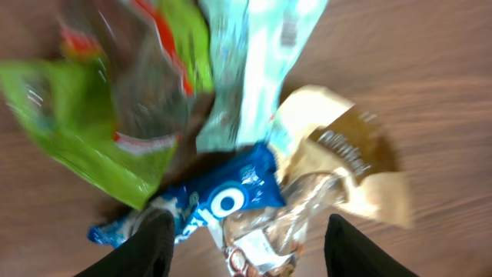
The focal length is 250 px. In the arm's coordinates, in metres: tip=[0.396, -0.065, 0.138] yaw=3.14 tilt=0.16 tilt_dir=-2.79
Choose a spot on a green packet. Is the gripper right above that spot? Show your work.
Green packet: pixel (55, 91)
Going straight down, the gripper lands at: (224, 126)
Gap right in the picture ≈ -0.113 m
Gap up in the picture ≈ 0.033 m
Picture right, in the arm's axes = (cos(yaw), sin(yaw)) = (cos(3.14), sin(3.14)) = (-1.000, 0.002)
Picture up, in the arm's axes = (-sin(yaw), cos(yaw)) = (-0.002, -1.000)
Move = gap right * picture right + gap up * picture up = -0.113 * (-1.000, 0.002) + 0.033 * (-0.002, -1.000) = (0.113, -0.033) m
Target = tip + move = (0.396, -0.065) + (0.113, -0.033) = (0.509, -0.098) m
Length of the move = sqrt(0.113^2 + (-0.033)^2) = 0.118 m
Lined up (within 0.02 m)? 0.118 >= 0.02, so no
